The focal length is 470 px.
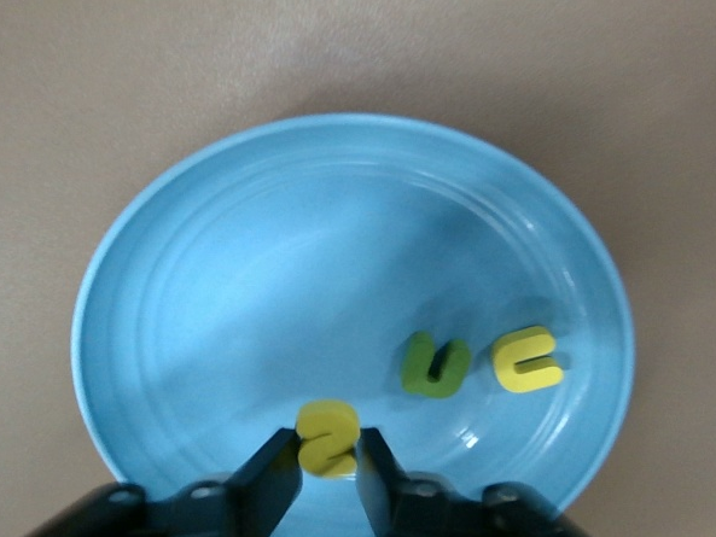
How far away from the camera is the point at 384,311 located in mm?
176

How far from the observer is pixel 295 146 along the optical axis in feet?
0.474

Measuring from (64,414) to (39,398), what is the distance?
12mm

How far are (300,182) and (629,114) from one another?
111 mm

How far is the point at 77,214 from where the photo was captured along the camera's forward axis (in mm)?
167

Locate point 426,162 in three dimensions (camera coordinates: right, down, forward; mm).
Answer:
(22, -34, 150)

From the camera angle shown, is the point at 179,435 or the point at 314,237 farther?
the point at 179,435

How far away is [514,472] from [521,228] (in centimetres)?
10.5

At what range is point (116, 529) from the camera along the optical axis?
99 millimetres

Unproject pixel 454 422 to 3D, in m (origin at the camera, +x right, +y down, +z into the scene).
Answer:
(0.040, 0.064, 0.192)

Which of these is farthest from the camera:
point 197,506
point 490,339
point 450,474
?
point 450,474

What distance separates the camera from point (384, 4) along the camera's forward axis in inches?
5.63

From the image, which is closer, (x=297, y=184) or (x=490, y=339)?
(x=297, y=184)

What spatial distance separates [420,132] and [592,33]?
0.065 m

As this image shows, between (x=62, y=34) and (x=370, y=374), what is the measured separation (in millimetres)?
156

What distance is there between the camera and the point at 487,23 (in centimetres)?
14.5

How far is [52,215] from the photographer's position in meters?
0.167

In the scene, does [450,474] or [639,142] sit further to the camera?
[450,474]

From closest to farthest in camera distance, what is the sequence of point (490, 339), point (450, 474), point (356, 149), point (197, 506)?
point (197, 506)
point (356, 149)
point (490, 339)
point (450, 474)

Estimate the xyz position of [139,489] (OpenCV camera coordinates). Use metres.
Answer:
(-0.054, 0.055, 0.114)

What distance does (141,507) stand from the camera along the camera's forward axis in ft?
0.348

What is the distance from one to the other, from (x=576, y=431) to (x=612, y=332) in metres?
0.045

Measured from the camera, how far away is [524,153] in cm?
15.9
